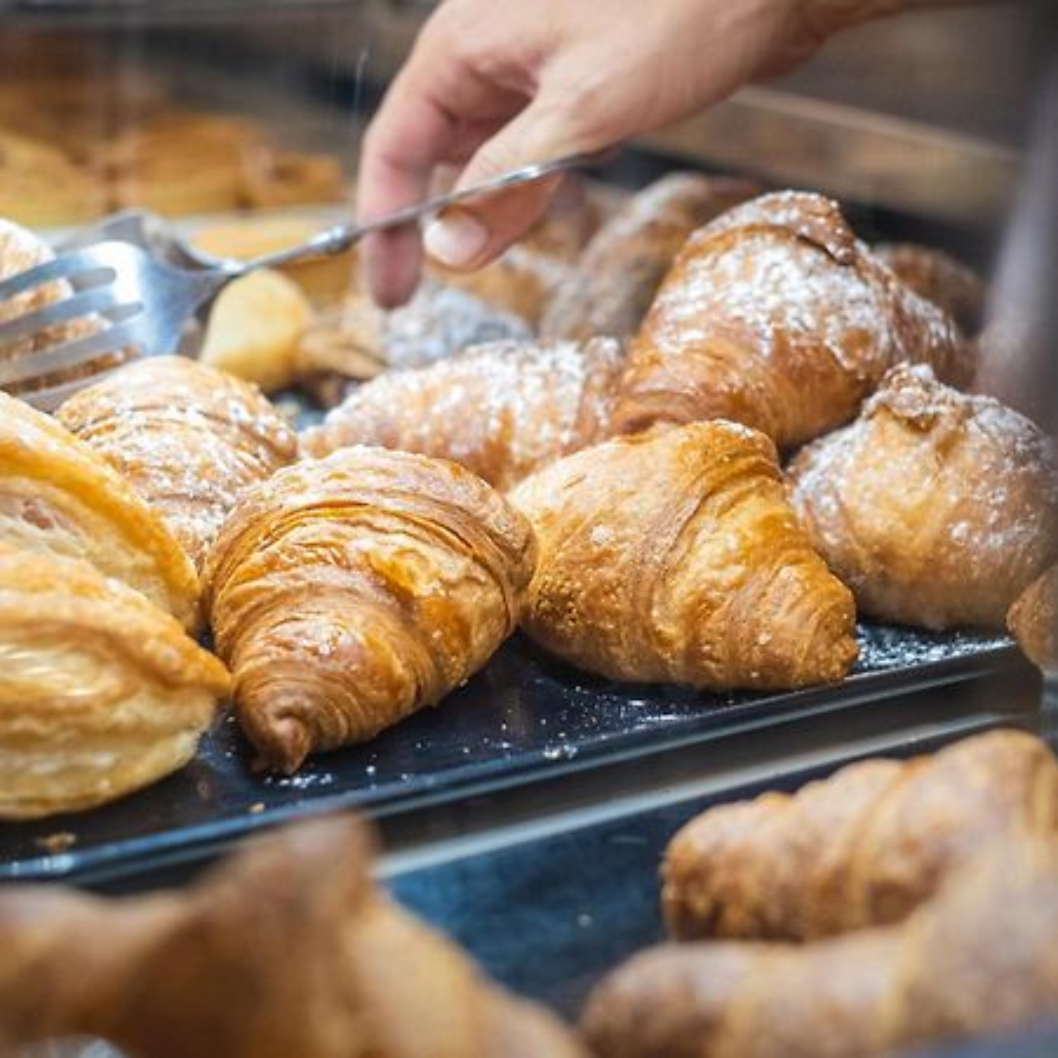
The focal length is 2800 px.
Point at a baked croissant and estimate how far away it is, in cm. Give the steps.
Position in the image: (777, 325)
Opposite edges: (631, 353), (927, 302)
Span in pixels = √((927 − 631)² + (353 − 302)²) = 300 px
Real span ≈ 10.5 cm
Depth = focal length × real span / span in pixels = 2800 × 10.5 / 300 = 98.0 cm
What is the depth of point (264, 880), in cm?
62.5
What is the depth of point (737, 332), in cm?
97.0
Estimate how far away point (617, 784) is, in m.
0.820
